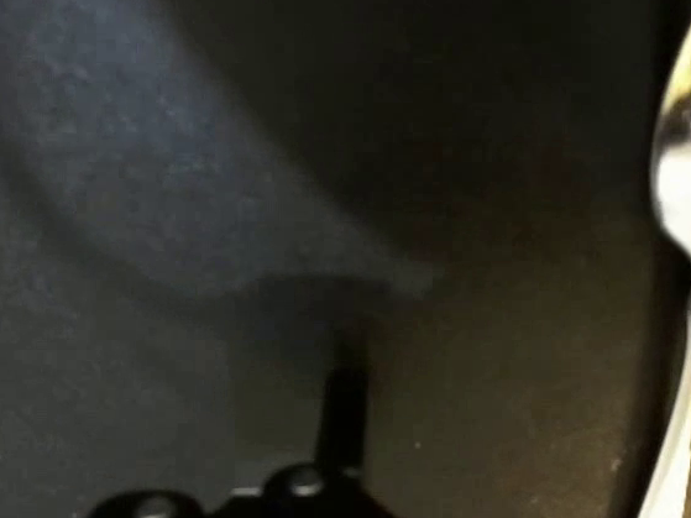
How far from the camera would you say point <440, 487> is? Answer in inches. Looks like 6.8 in.
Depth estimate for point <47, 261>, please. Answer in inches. 6.4 in.
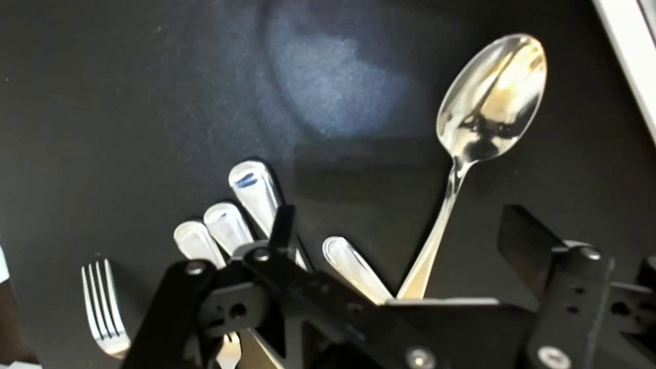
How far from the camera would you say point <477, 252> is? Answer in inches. Looks like 7.8 in.
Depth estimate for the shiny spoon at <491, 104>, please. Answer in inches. 6.2 in.
